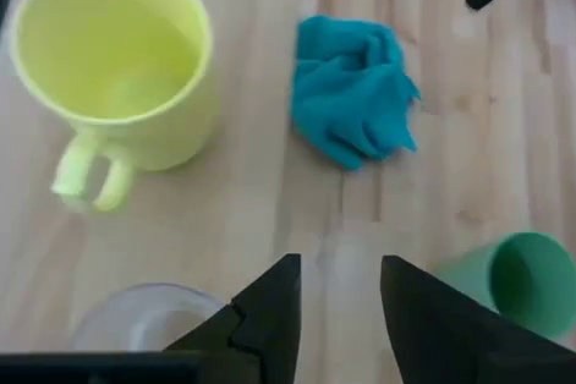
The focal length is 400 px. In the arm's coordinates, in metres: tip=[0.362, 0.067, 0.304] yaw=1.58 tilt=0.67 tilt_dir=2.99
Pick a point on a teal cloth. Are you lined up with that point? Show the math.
Teal cloth: at (356, 93)
Going straight down, the gripper lands at: (282, 312)
Error right in the image ≈ 0.067 m
Error up in the image ≈ 0.204 m
Image right, in the arm's axes = (cos(yaw), sin(yaw)) = (cos(1.58), sin(1.58)) = (-0.009, 1.000)
Image up, in the arm's axes = (-sin(yaw), cos(yaw)) = (-1.000, -0.009)
Move = error right × image right + error up × image up = 0.067 × (-0.009, 1.000) + 0.204 × (-1.000, -0.009) = (-0.205, 0.065) m
New position = tip + move = (0.362, 0.067) + (-0.205, 0.065) = (0.157, 0.132) m
Length of the move = √((-0.205)² + 0.065²) = 0.215 m
Lined up (within 0.02 m)? 0.215 ≥ 0.02, so no
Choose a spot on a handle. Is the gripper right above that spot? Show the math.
Handle: at (81, 151)
Going straight down, the gripper lands at: (282, 312)
Error right in the image ≈ -0.103 m
Error up in the image ≈ 0.061 m
Image right, in the arm's axes = (cos(yaw), sin(yaw)) = (cos(1.58), sin(1.58)) = (-0.009, 1.000)
Image up, in the arm's axes = (-sin(yaw), cos(yaw)) = (-1.000, -0.009)
Move = error right × image right + error up × image up = -0.103 × (-0.009, 1.000) + 0.061 × (-1.000, -0.009) = (-0.060, -0.104) m
New position = tip + move = (0.362, 0.067) + (-0.060, -0.104) = (0.302, -0.037) m
Length of the move = √((-0.060)² + (-0.104)²) = 0.120 m
Lined up (within 0.02 m)? 0.120 ≥ 0.02, so no
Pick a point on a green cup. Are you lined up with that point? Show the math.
Green cup: at (519, 275)
Going straight down, the gripper lands at: (282, 312)
Error right in the image ≈ 0.220 m
Error up in the image ≈ 0.030 m
Image right, in the arm's axes = (cos(yaw), sin(yaw)) = (cos(1.58), sin(1.58)) = (-0.009, 1.000)
Image up, in the arm's axes = (-sin(yaw), cos(yaw)) = (-1.000, -0.009)
Move = error right × image right + error up × image up = 0.220 × (-0.009, 1.000) + 0.030 × (-1.000, -0.009) = (-0.032, 0.220) m
New position = tip + move = (0.362, 0.067) + (-0.032, 0.220) = (0.330, 0.287) m
Length of the move = √((-0.032)² + 0.220²) = 0.222 m
Lined up (within 0.02 m)? 0.222 ≥ 0.02, so no
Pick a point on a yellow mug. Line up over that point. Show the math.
Yellow mug: at (111, 38)
Going straight down, the gripper lands at: (282, 312)
Error right in the image ≈ -0.106 m
Error up in the image ≈ 0.135 m
Image right, in the arm's axes = (cos(yaw), sin(yaw)) = (cos(1.58), sin(1.58)) = (-0.009, 1.000)
Image up, in the arm's axes = (-sin(yaw), cos(yaw)) = (-1.000, -0.009)
Move = error right × image right + error up × image up = -0.106 × (-0.009, 1.000) + 0.135 × (-1.000, -0.009) = (-0.134, -0.107) m
New position = tip + move = (0.362, 0.067) + (-0.134, -0.107) = (0.228, -0.040) m
Length of the move = √((-0.134)² + (-0.107)²) = 0.171 m
Lined up before the move (within 0.02 m)? 0.171 ≥ 0.02, so no
